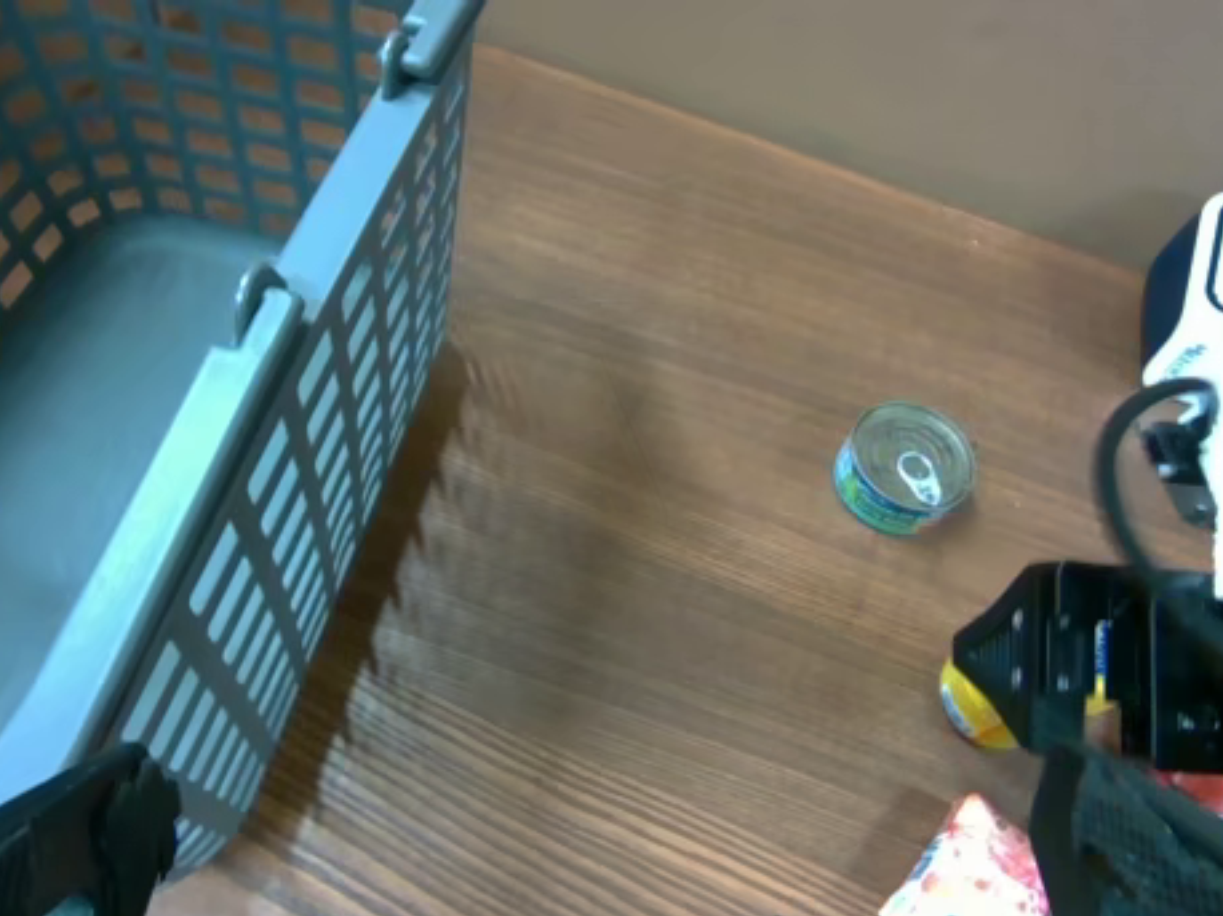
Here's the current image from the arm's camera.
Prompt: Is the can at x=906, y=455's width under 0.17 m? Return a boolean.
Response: True

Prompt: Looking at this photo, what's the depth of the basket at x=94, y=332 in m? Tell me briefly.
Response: Estimated at 0.488 m.

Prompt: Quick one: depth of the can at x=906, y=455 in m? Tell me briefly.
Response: Approximately 0.505 m.

